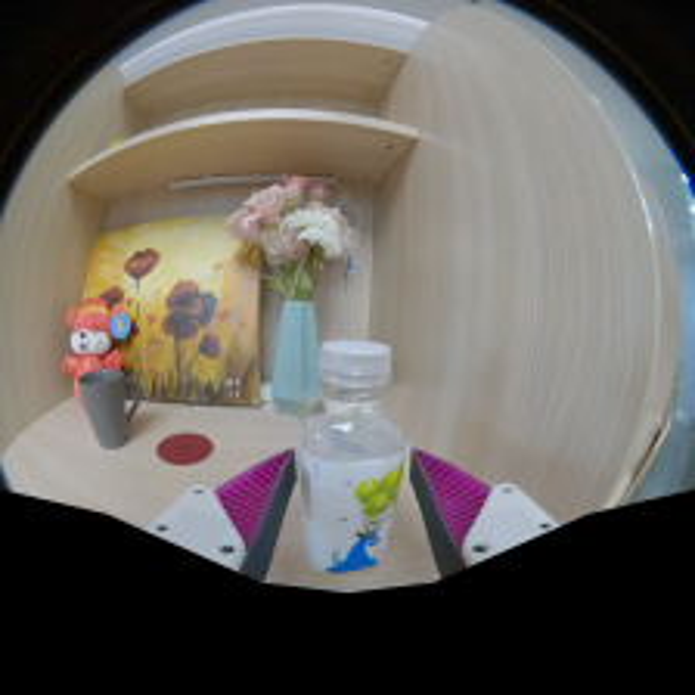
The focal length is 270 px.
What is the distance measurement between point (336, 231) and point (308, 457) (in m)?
0.378

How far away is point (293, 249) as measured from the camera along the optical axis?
431 mm

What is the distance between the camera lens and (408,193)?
401mm

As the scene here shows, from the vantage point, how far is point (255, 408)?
1.642ft

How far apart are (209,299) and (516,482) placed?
55.4 cm

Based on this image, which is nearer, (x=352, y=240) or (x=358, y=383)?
(x=358, y=383)

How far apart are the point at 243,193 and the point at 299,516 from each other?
63.1cm

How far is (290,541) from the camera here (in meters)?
0.190

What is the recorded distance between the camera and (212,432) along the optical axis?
14.86 inches

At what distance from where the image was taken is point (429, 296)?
0.352m

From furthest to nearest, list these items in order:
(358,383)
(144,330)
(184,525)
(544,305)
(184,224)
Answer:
(184,224) → (144,330) → (544,305) → (358,383) → (184,525)

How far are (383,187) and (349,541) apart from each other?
0.613m

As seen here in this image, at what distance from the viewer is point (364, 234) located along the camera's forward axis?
1.957 ft

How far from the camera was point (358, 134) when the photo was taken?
348mm

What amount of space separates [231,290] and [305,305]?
166 mm

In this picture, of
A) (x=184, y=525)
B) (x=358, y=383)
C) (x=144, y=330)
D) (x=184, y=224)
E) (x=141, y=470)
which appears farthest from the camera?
(x=184, y=224)

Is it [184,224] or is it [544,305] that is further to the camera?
[184,224]

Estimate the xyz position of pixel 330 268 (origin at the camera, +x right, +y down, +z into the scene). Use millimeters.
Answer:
(-40, -177, 597)

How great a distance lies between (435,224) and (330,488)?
333 millimetres

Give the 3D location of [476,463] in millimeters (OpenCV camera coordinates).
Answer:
(132, 121, 239)

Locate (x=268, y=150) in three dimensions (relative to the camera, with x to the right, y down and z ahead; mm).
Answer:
(-151, -370, 395)

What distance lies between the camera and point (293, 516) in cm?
22.5

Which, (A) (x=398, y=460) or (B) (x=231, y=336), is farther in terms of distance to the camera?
(B) (x=231, y=336)
